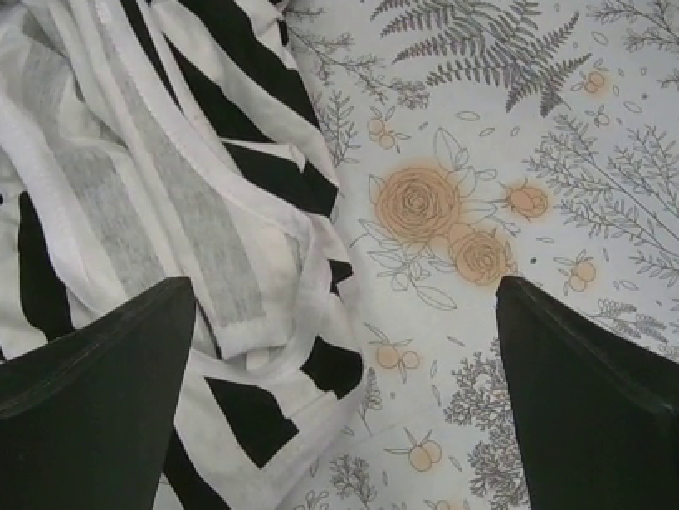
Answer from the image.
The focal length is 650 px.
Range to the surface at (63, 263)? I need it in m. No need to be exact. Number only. 0.27
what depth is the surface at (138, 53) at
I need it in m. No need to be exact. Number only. 0.28
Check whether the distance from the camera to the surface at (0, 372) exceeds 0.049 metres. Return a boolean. True
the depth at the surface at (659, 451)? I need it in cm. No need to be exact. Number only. 7
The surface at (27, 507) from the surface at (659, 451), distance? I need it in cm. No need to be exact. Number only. 7
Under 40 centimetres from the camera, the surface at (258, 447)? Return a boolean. True
